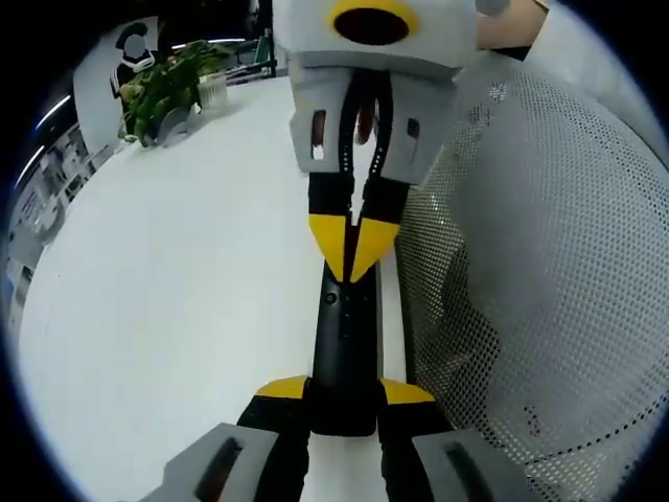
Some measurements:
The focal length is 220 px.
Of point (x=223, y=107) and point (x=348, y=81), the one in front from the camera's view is point (x=348, y=81).
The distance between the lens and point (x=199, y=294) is 15.7 centimetres.
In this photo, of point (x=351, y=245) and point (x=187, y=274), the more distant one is point (x=187, y=274).
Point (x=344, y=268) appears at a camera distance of 14.7 centimetres.
